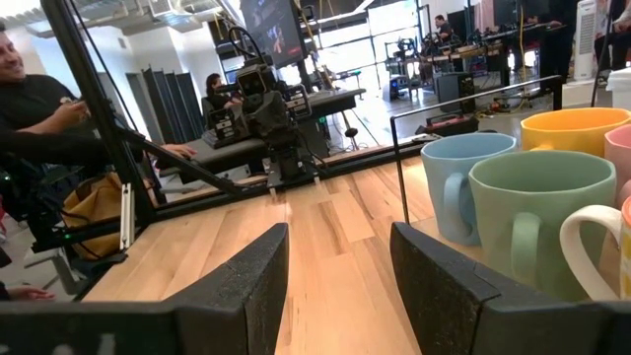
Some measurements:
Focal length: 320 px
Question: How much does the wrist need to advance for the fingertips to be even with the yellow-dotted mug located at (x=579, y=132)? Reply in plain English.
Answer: The approach-axis offset between the TCP and the yellow-dotted mug located at (x=579, y=132) is 19.0 centimeters.

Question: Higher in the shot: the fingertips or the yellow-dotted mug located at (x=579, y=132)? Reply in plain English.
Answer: The yellow-dotted mug located at (x=579, y=132) is higher in the shot.

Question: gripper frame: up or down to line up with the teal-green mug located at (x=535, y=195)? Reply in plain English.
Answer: To aim directly at the teal-green mug located at (x=535, y=195), the end effector must shift, in its own frame, down.

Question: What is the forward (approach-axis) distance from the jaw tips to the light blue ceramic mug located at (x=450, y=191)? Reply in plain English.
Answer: Depth-wise, along the approach, the light blue ceramic mug located at (x=450, y=191) lies in front of the fingers by 16.1 centimeters.

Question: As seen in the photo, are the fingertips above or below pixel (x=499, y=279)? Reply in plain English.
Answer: In the photo, the fingertips are above pixel (x=499, y=279).

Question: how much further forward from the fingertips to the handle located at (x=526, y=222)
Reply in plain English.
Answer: Moving straight along its axis, the tool tip reaches the level of the handle located at (x=526, y=222) after 8.6 centimeters.

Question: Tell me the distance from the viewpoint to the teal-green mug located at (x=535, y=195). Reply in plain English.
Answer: The estimated depth of the teal-green mug located at (x=535, y=195) from the camera is 20.4 centimeters.

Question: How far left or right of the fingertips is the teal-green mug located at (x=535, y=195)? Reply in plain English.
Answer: Measured left/right from the fingertips, the teal-green mug located at (x=535, y=195) sits 13.3 centimeters to the right.

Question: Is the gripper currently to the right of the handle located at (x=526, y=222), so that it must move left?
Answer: nope

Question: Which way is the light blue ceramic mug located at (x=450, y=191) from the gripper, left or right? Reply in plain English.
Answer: Compared with the jaws, the light blue ceramic mug located at (x=450, y=191) is off to the right.

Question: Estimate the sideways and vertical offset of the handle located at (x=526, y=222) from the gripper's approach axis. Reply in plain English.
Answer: In the tool frame, pointing the fingers straight at the handle located at (x=526, y=222) calls for a shift of 12.7 centimeters to the right and 4.2 centimeters down.

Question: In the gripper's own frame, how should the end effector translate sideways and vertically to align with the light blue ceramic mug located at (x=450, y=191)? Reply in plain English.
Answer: To line the gripper up with the light blue ceramic mug located at (x=450, y=191) in its own frame, it should move 10.8 centimeters to the right and 5.2 centimeters down.

